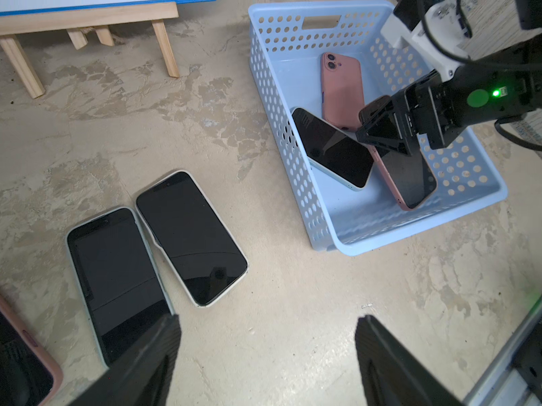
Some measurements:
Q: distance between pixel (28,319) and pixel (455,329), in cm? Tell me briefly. The direct distance between pixel (28,319) and pixel (455,329) works out to 48.7 centimetres.
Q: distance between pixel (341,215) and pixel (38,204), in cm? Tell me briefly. The direct distance between pixel (341,215) and pixel (38,204) works out to 36.8 centimetres.
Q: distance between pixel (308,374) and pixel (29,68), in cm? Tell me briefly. The direct distance between pixel (308,374) and pixel (29,68) works out to 47.1 centimetres.
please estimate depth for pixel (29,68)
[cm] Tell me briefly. The range from the camera to pixel (29,68) is 27.2 centimetres.
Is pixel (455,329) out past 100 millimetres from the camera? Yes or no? yes
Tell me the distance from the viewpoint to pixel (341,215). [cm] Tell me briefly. Looking through the camera, pixel (341,215) is about 32.0 centimetres away.
